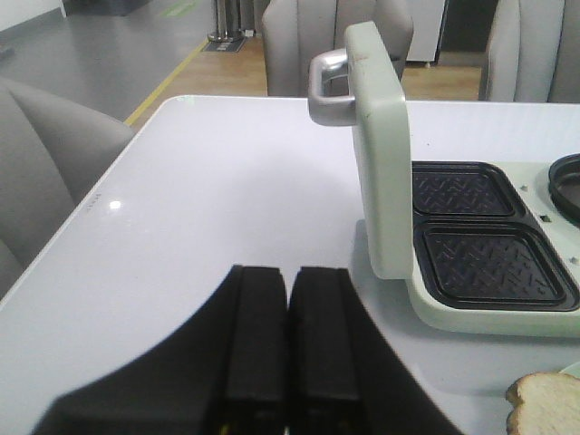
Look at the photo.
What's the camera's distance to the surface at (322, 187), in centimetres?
66.2 cm.
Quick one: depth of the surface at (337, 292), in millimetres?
101 mm.
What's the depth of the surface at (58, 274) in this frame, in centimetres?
51.7 cm.
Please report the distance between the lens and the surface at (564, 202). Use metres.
0.491 m.
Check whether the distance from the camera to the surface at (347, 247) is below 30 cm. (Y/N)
N.
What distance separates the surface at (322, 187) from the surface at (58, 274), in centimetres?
36.2 cm.
